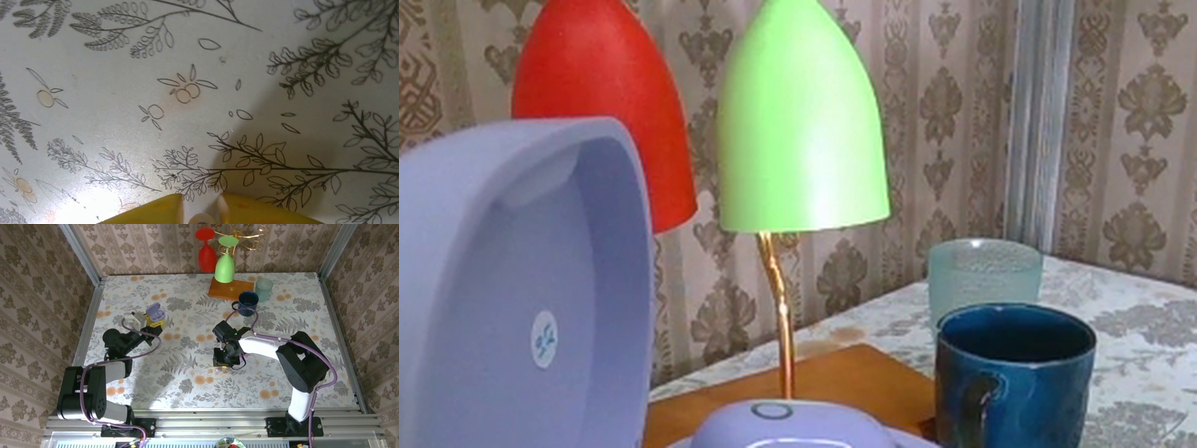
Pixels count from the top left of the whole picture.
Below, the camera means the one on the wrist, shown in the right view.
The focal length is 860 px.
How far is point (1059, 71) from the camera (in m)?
0.879
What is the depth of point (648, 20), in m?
0.563
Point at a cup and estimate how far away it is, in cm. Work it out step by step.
Position in the image: (984, 275)
Opposite edges: (926, 285), (1041, 277)
Size in the image = sqrt((1041 - 926)**2 + (285 - 277)**2) = 115 px
Physical size ~ 7.5 cm
Distance = focal length * physical size / size in the image = 860 * 7.5 / 115 = 56.1 cm
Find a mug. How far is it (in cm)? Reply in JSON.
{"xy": [1013, 396], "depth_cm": 45.6}
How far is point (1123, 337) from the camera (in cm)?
69.8
